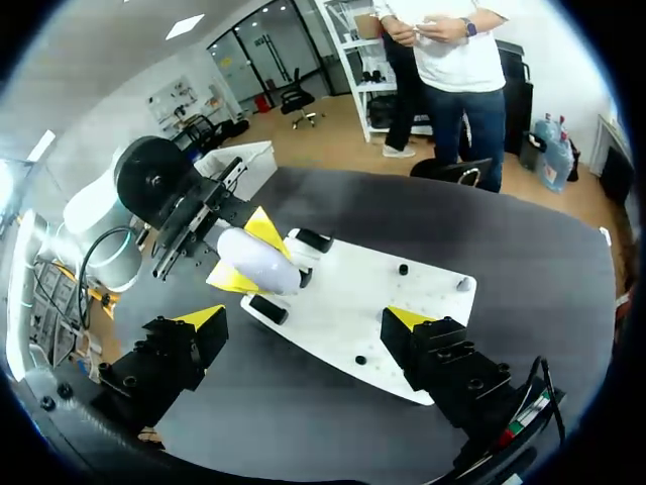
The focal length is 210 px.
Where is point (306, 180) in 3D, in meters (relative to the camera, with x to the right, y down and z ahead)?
(-0.011, -0.123, 0.465)

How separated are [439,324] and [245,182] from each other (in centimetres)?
48.1

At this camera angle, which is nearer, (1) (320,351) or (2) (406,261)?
(1) (320,351)

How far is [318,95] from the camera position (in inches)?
131.77

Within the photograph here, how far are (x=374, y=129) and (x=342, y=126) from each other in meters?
0.633

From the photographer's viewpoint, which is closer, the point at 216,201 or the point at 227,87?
the point at 216,201

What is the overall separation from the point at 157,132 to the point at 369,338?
4.409 metres

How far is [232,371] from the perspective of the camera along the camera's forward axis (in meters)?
0.244

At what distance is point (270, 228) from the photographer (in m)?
0.151

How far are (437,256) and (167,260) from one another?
30.7 cm

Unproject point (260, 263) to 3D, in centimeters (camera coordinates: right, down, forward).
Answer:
(-2.9, 1.6, 11.9)

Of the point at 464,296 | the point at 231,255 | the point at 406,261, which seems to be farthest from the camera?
the point at 406,261

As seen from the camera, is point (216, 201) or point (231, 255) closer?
point (231, 255)

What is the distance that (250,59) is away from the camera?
9.837 feet

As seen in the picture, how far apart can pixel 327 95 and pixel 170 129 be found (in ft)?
9.949

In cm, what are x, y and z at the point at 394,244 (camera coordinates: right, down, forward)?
(11.7, 1.2, 28.7)

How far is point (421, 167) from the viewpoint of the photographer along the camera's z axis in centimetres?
89.2

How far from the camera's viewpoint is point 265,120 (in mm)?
3565

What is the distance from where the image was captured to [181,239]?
0.158 metres

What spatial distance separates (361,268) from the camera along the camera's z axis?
27.6 centimetres

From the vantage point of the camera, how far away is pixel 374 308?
23.5cm

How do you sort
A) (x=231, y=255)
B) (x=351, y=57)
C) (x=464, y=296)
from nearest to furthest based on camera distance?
(x=231, y=255)
(x=464, y=296)
(x=351, y=57)
